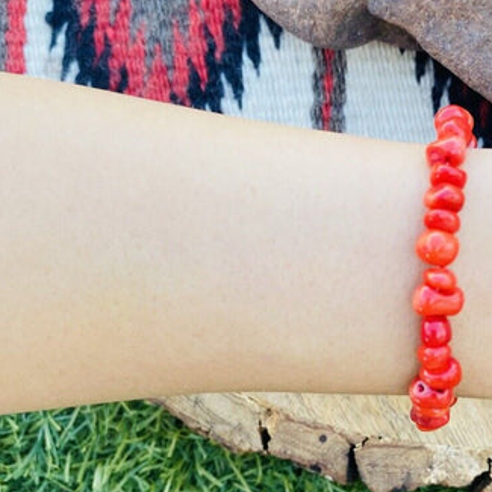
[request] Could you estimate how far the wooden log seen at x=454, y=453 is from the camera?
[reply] ~35.3 centimeters
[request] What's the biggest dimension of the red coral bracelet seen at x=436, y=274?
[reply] ~6.1 centimeters
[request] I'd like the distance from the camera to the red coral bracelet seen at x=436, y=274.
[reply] ~28.7 centimeters
